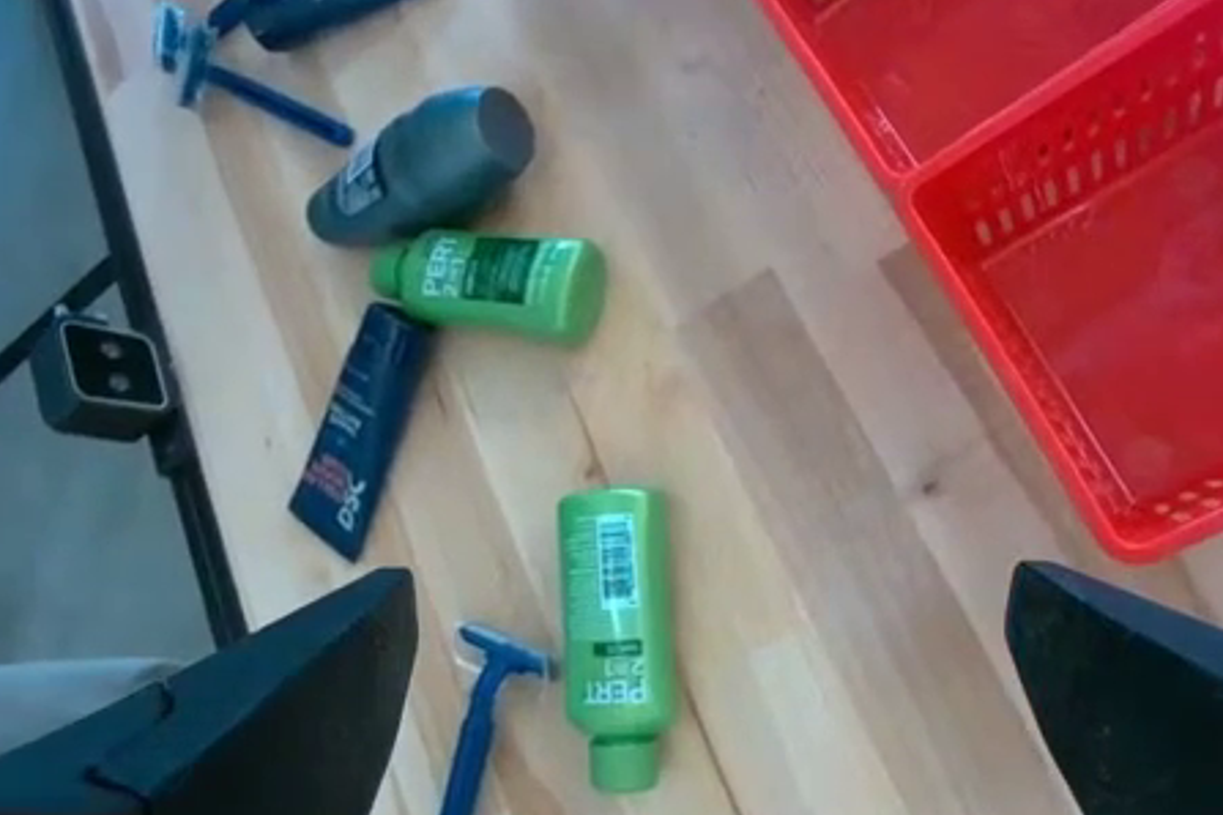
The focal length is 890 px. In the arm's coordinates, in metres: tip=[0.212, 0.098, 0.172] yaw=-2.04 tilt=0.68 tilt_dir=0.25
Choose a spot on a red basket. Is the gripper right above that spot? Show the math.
Red basket: at (1221, 231)
Spot straight below the gripper: (970, 597)
Gap right in the picture ≈ 0.072 m
Gap up in the picture ≈ 0.103 m
Picture right, in the arm's axes = (cos(yaw), sin(yaw)) = (cos(-2.04), sin(-2.04)) = (-0.452, -0.892)
Picture up, in the arm's axes = (-sin(yaw), cos(yaw)) = (0.892, -0.452)
Move = gap right · picture right + gap up · picture up = 0.072 · (-0.452, -0.892) + 0.103 · (0.892, -0.452) = (0.059, -0.111) m
New position = tip + move = (0.212, 0.098) + (0.059, -0.111) = (0.271, -0.013) m
Length of the move = √(0.059² + (-0.111)²) = 0.126 m
Lined up (within 0.02 m)? 0.126 ≥ 0.02, so no
